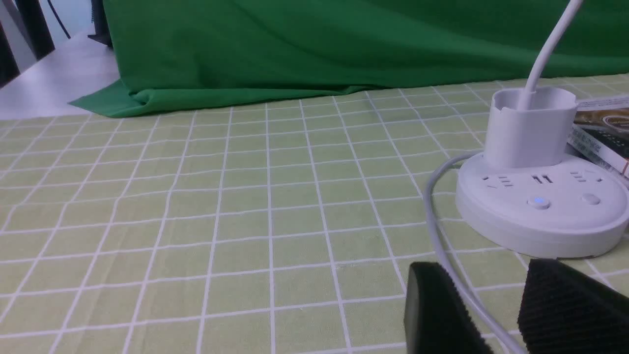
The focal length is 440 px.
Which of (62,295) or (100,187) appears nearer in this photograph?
(62,295)

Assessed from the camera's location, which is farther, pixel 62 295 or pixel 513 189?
pixel 513 189

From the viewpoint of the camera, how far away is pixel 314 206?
1.334 feet

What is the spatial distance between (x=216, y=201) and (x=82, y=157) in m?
0.198

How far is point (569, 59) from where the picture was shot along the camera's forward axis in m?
0.643

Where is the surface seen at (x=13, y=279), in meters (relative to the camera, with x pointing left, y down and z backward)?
(0.235, 0.075, -0.345)

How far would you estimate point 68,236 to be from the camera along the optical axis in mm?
386

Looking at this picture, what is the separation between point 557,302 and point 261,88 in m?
0.574

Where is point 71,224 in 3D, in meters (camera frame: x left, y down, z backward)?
(0.220, 0.038, -0.400)

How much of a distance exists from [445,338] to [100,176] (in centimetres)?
46.1

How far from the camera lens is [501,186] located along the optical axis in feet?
1.202

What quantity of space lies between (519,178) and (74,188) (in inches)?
16.66

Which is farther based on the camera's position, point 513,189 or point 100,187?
point 100,187

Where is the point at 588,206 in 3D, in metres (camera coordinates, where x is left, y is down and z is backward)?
(-0.207, 0.018, -0.339)

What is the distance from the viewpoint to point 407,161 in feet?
1.535

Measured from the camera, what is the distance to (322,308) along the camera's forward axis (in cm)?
30.6

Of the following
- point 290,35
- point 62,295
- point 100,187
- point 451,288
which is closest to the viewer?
point 451,288

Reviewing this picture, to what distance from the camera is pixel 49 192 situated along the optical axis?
446 mm

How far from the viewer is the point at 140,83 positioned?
2.049 feet

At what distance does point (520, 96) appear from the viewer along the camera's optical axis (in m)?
0.387

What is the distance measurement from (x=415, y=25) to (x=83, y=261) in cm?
49.2

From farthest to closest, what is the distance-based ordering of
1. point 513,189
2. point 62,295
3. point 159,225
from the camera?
point 159,225, point 513,189, point 62,295

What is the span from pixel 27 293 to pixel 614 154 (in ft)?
1.608
